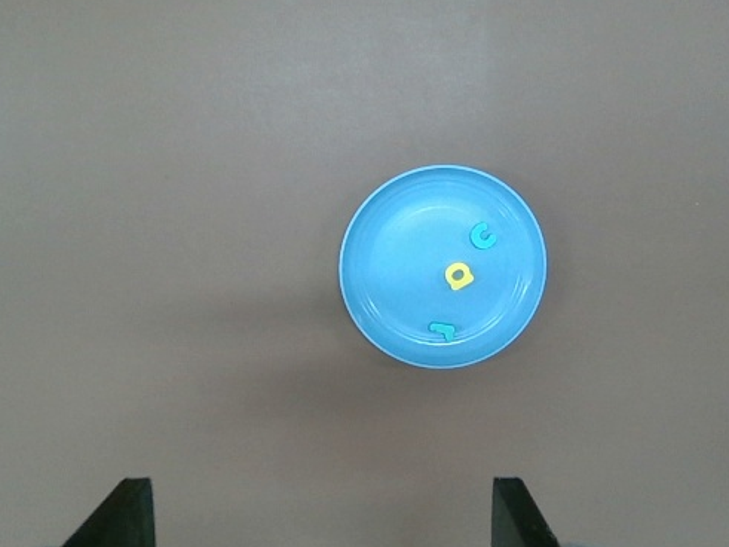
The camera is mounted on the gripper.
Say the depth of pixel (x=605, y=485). 61.0 cm
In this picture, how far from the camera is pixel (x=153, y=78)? 54.6 cm
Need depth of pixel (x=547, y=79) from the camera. 54.2 cm
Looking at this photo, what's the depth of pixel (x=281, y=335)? 58.7 cm
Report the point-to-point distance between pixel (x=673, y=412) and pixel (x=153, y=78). 62.0 cm
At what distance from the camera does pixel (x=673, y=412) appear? 59.6 cm
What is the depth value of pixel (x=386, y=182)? 56.1 cm
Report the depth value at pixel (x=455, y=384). 59.4 cm
